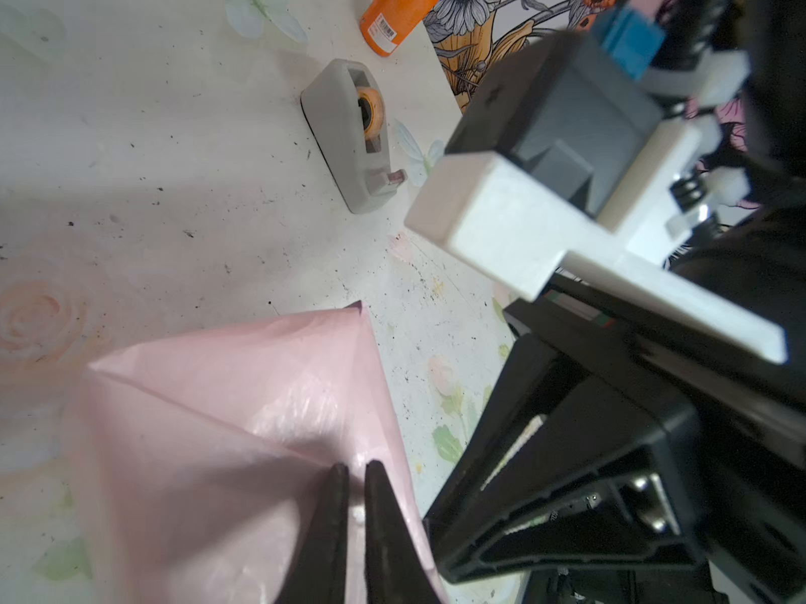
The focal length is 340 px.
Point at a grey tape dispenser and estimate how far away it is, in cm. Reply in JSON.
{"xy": [353, 141], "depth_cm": 29.5}
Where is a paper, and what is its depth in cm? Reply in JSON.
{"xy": [227, 418], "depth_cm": 8.3}
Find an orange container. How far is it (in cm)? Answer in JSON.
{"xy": [392, 20], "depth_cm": 39.3}
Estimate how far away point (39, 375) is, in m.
0.159
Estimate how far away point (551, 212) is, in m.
0.070
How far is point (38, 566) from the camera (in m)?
0.144
